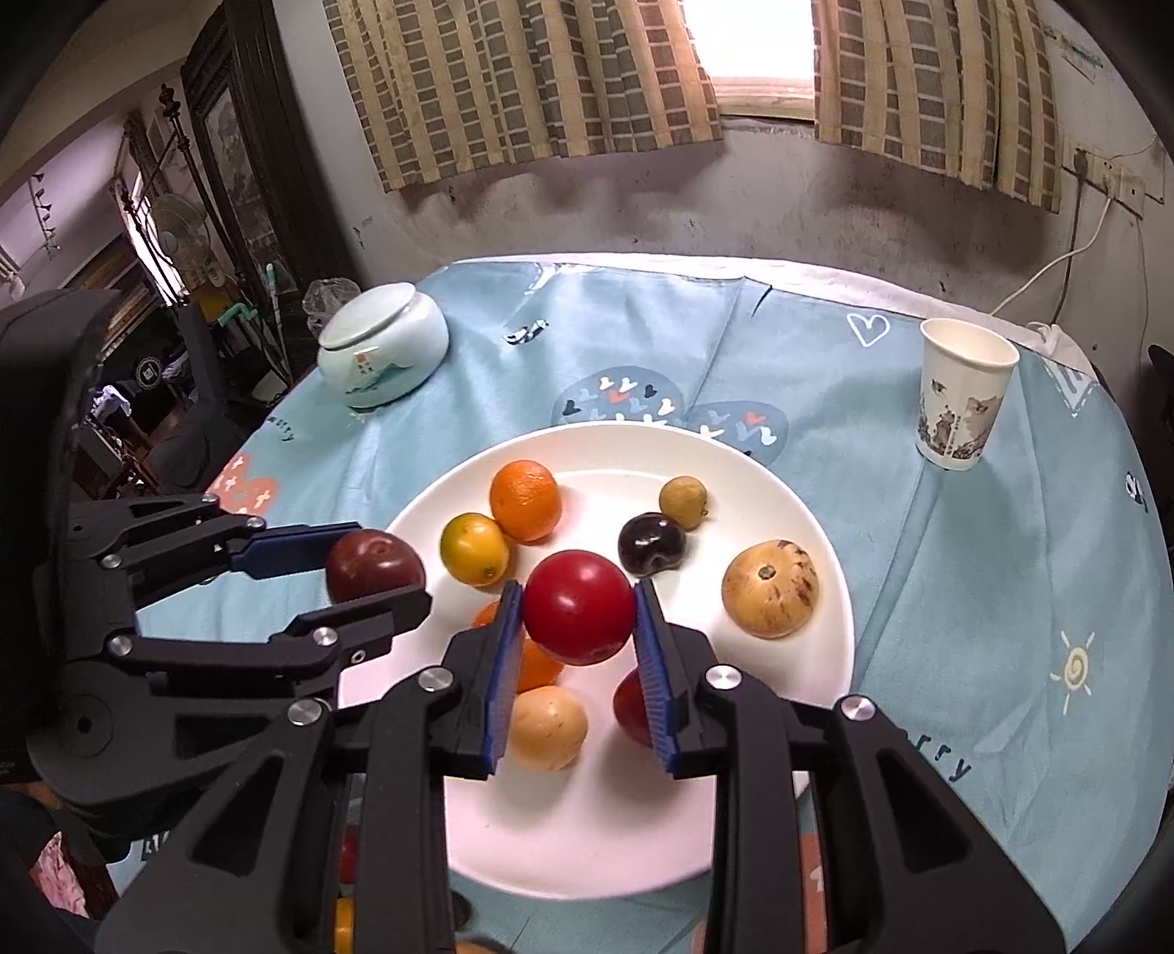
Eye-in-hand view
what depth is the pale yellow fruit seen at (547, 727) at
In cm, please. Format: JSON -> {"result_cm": 15.7}
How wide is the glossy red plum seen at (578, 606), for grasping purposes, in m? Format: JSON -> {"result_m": 0.027}
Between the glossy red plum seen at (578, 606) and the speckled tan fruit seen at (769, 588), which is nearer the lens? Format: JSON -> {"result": "glossy red plum"}
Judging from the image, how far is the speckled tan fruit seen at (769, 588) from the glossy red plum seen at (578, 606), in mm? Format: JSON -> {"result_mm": 114}
